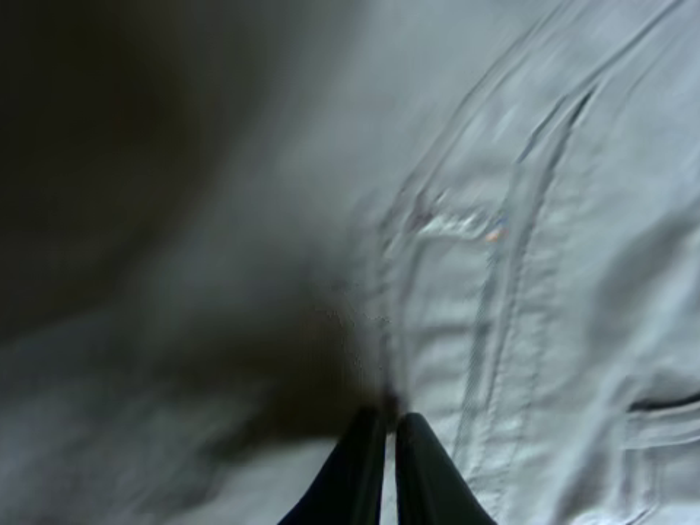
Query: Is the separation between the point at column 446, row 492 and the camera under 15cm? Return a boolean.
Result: true
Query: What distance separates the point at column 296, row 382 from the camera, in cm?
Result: 10.4cm
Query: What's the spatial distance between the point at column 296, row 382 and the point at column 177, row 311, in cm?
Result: 3.1cm
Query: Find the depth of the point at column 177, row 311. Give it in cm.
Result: 8.8cm
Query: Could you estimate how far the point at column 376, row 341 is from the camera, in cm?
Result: 11.0cm
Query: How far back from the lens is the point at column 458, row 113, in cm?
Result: 9.6cm
